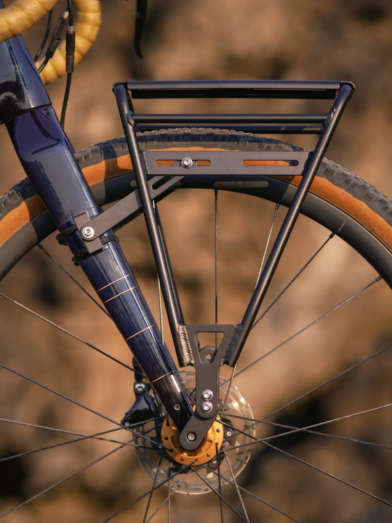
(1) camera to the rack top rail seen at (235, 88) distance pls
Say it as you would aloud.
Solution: eighty-one centimetres
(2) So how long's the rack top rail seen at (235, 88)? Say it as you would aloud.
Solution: twenty-three centimetres
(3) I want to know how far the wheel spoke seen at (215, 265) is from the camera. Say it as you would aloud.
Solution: ninety-one centimetres
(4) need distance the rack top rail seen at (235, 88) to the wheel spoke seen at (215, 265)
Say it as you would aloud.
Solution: twenty-one centimetres
